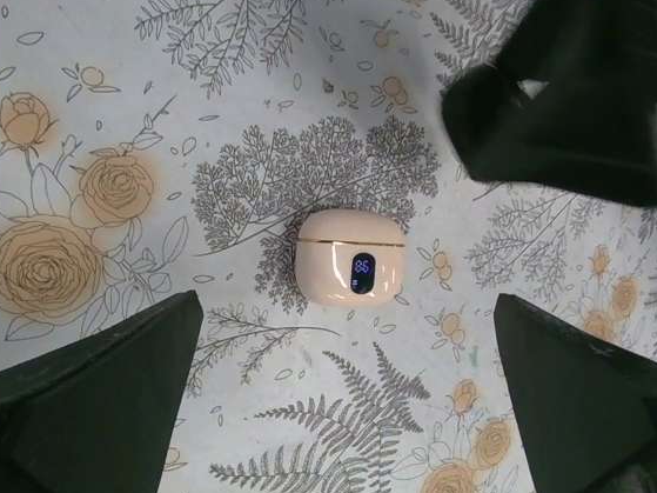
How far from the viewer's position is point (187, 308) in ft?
0.467

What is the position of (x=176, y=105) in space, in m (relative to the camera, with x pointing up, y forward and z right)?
(0.059, 0.214, -0.063)

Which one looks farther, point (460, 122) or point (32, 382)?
point (460, 122)

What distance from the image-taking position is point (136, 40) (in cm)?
20.7

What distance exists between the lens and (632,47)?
12.5 cm

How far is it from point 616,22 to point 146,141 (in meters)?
0.172

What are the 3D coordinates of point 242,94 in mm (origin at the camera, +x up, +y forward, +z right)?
(67, 226, -38)

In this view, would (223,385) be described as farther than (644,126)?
Yes

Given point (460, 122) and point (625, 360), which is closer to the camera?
point (625, 360)

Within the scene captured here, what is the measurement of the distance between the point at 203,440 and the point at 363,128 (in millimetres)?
164

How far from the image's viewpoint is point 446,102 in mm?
220

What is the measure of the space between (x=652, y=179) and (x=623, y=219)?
20.1 centimetres

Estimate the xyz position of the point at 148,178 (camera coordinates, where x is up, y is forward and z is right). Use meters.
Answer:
(0.028, 0.211, -0.074)

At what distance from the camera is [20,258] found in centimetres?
19.3

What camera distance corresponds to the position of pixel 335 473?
0.832 feet

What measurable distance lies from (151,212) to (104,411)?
128mm

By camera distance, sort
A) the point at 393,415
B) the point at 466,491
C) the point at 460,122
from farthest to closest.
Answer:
the point at 466,491 → the point at 393,415 → the point at 460,122

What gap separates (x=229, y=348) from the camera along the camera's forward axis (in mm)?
228

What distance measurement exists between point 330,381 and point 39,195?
0.151 m

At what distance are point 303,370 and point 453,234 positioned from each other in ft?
0.363

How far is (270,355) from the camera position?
0.236m

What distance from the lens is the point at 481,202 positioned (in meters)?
0.287

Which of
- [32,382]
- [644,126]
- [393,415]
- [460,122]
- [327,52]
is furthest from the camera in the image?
[393,415]
